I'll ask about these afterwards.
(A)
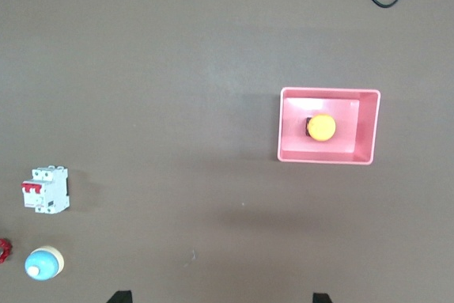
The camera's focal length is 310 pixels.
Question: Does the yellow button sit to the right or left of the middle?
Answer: Right.

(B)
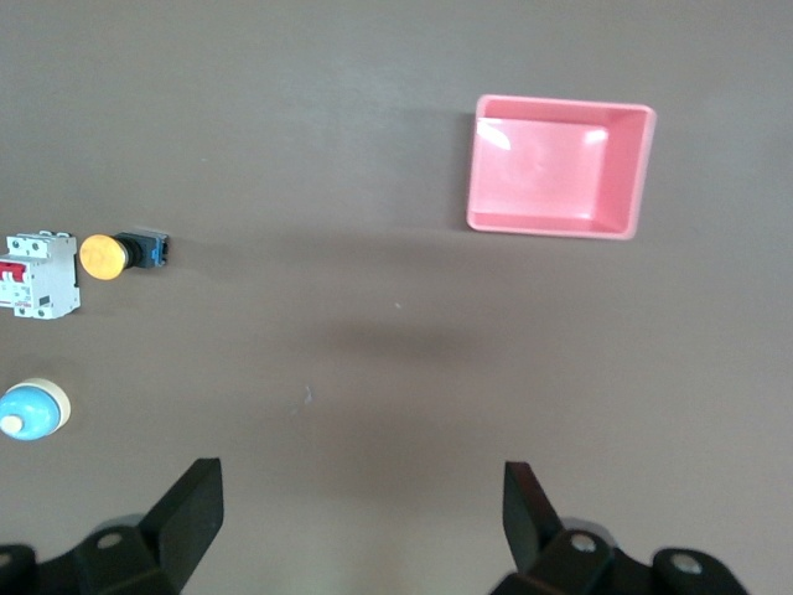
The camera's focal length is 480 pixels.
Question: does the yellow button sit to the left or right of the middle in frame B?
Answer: Left.

